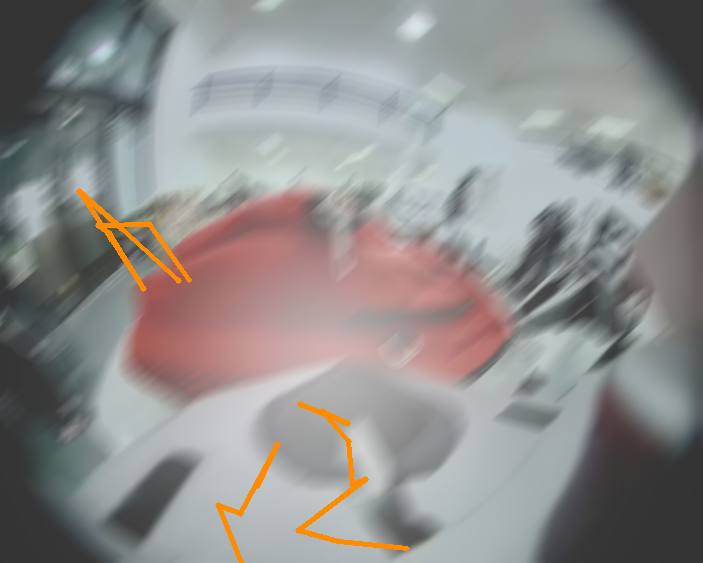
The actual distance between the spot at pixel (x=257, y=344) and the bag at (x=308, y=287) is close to 4.6 centimeters.
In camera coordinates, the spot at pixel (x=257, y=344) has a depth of 8.5 centimeters.
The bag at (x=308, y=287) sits 8.6 centimeters from the camera.
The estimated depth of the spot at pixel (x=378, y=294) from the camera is 11.8 centimeters.
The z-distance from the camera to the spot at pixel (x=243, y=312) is 7.9 centimeters.
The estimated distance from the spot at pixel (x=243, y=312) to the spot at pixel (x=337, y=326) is 5.8 centimeters.
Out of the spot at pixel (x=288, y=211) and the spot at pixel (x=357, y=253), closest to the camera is the spot at pixel (x=288, y=211).
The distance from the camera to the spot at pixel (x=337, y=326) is 10.8 centimeters.
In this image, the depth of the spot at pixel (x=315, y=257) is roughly 8.3 centimeters.
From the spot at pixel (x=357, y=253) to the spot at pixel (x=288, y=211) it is 4.9 centimeters.
